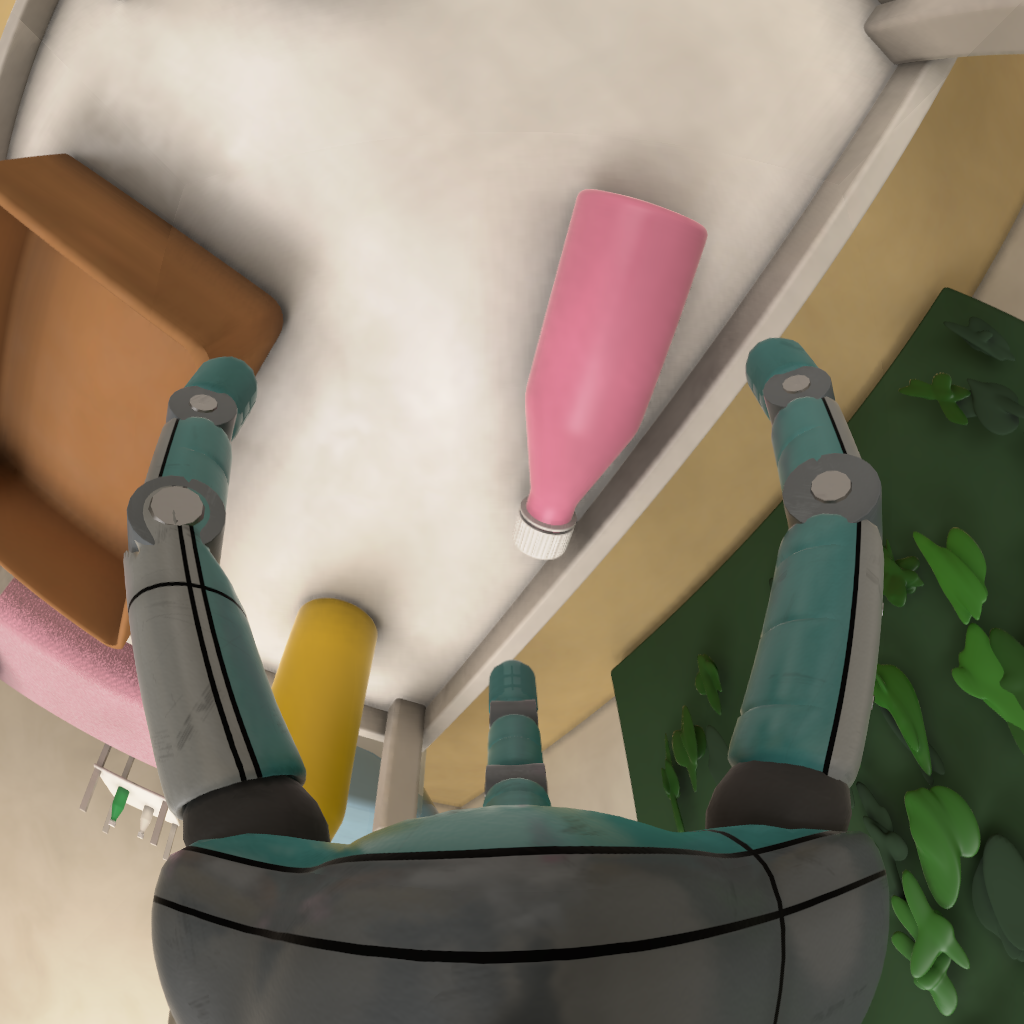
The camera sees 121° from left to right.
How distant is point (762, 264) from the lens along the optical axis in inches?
7.94

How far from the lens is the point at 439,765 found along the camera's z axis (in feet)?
6.880

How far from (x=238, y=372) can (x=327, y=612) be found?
24.4 cm

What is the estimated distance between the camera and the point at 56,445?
23.6 centimetres

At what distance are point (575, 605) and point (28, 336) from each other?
1401 mm

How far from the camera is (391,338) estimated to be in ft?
0.737

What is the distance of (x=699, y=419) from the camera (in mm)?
224

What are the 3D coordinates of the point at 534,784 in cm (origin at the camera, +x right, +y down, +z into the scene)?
(0.6, 7.6, 12.1)

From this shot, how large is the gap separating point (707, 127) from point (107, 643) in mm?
473

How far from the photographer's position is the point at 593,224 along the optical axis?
0.515ft

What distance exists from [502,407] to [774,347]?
0.164 m

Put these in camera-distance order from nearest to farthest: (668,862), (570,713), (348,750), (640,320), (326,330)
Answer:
1. (668,862)
2. (640,320)
3. (326,330)
4. (348,750)
5. (570,713)

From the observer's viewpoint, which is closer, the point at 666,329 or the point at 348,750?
the point at 666,329

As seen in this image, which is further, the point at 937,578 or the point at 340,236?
the point at 937,578

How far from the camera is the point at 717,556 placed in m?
1.336

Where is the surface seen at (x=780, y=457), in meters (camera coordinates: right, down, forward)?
(0.052, -0.011, 0.084)

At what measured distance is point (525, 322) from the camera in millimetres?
223

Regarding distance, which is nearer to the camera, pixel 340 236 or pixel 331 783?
pixel 340 236

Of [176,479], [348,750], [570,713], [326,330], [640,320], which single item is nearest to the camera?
[176,479]

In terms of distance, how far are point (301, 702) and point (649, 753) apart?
1.218 meters

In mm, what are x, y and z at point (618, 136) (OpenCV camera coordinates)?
(48, -169, 168)

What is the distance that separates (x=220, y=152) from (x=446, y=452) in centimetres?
20.5

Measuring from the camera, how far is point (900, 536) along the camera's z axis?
30.68 inches
